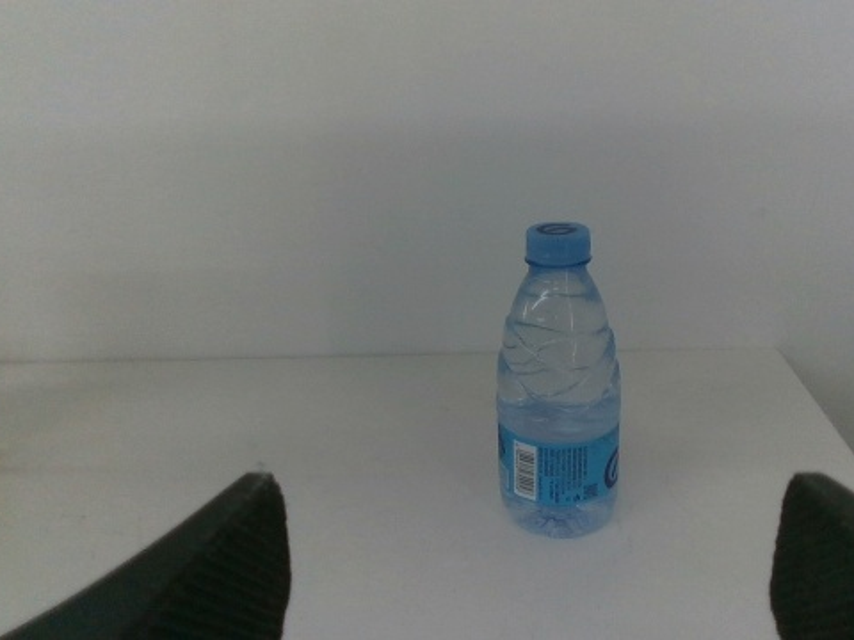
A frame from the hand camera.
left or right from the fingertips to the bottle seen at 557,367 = Right
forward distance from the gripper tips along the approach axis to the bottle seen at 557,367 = 26.1cm
